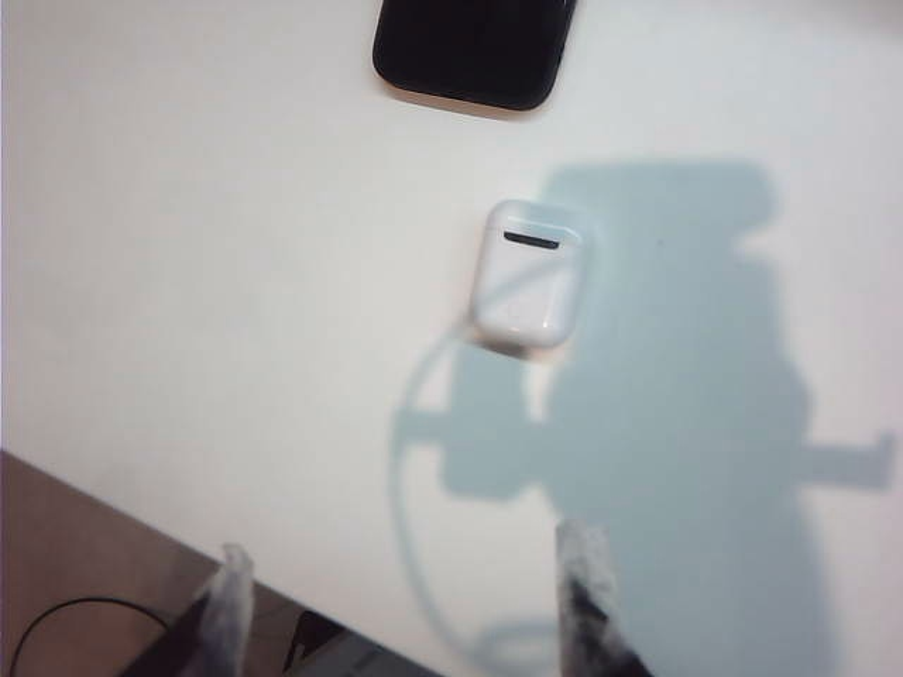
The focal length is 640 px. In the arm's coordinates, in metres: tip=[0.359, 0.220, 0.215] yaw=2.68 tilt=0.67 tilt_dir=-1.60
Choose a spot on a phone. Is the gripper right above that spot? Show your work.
Phone: at (490, 52)
Where the gripper would land: (578, 451)
Error right in the image ≈ -0.036 m
Error up in the image ≈ 0.163 m
Image right, in the arm's axes = (cos(yaw), sin(yaw)) = (cos(2.68), sin(2.68)) = (-0.895, 0.445)
Image up, in the arm's axes = (-sin(yaw), cos(yaw)) = (-0.445, -0.895)
Move = error right × image right + error up × image up = -0.036 × (-0.895, 0.445) + 0.163 × (-0.445, -0.895) = (-0.040, -0.162) m
Target = tip + move = (0.359, 0.220) + (-0.040, -0.162) = (0.319, 0.058) m
Distance to move = √((-0.040)² + (-0.162)²) = 0.167 m
Lined up (within 0.02 m)? 0.167 ≥ 0.02, so no
